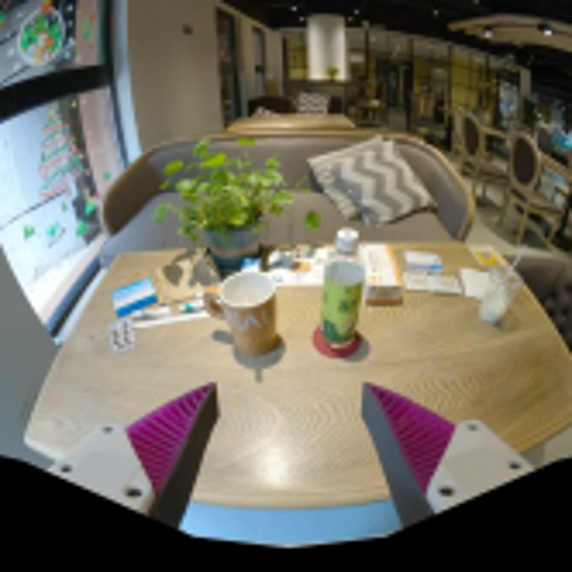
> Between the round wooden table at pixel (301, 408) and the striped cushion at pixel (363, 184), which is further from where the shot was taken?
When the striped cushion at pixel (363, 184) and the round wooden table at pixel (301, 408) are compared by camera distance, the farther is the striped cushion.
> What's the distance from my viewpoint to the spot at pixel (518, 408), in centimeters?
In this image, the depth of the spot at pixel (518, 408) is roughly 37.7 cm.
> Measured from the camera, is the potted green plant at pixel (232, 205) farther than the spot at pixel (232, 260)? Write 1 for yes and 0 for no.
0
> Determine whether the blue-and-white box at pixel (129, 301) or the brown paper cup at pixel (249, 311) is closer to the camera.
Comparing the blue-and-white box at pixel (129, 301) with the brown paper cup at pixel (249, 311), the nearer to the camera is the brown paper cup.
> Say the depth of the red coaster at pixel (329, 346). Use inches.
From where the picture was taken, the red coaster at pixel (329, 346) is about 21.0 in away.
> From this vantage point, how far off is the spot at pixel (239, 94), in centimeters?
The range from the camera to the spot at pixel (239, 94) is 386.4 cm.
